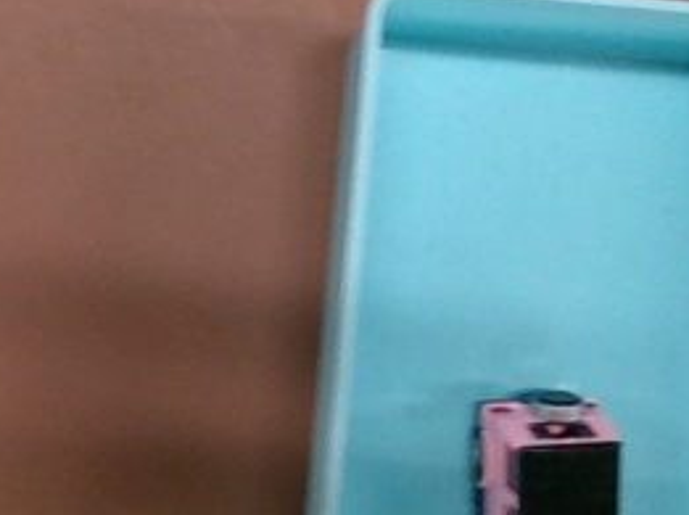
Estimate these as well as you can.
farther from viewpoint the spot at [122, 99] vs the spot at [328, 511] ... the spot at [122, 99]
Euclidean the spot at [328, 511]–the spot at [616, 48] ... 218 millimeters
lens-to-spot at [679, 117] distance ... 467 millimeters
the spot at [91, 223] depth estimate ... 435 millimeters
depth reading for the spot at [616, 48] ... 428 millimeters
the spot at [418, 429] distance to camera ... 469 millimeters
estimated depth of the spot at [318, 423] ... 455 millimeters
Distance (the spot at [91, 223], the spot at [318, 423]) ... 133 millimeters
